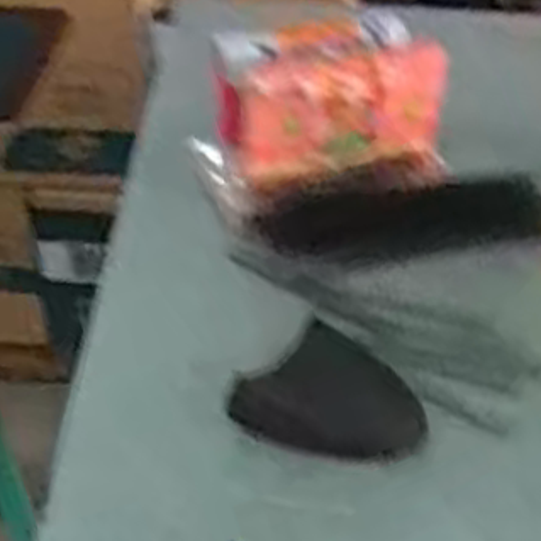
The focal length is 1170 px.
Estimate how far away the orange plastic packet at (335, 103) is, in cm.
89.6
